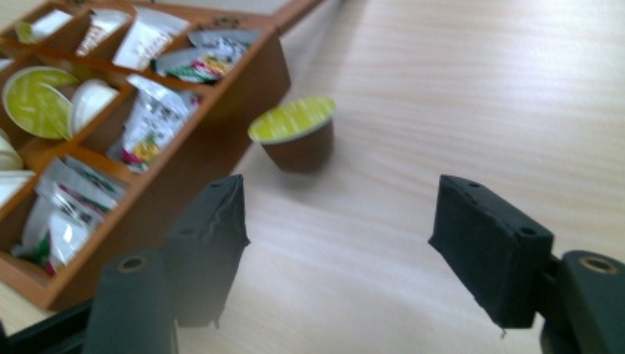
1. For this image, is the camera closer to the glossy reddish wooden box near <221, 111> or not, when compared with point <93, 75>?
Yes.
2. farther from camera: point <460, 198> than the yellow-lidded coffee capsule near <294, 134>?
No.
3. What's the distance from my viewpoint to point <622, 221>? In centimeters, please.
16.1 centimeters.
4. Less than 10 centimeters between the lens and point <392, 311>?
No.
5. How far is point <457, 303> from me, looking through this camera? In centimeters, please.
15.4 centimeters.
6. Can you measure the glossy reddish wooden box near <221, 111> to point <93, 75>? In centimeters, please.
12.0 centimeters.
